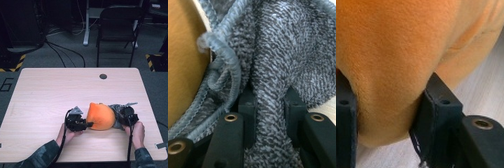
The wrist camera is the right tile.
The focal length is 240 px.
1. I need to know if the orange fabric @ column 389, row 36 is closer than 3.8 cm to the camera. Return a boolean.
false
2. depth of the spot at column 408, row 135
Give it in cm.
9.8 cm
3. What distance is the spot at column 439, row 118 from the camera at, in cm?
7.8 cm
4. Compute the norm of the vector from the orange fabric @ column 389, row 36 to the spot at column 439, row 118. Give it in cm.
3.0 cm
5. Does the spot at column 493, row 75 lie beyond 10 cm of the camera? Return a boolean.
true
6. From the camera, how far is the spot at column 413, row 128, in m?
0.095 m
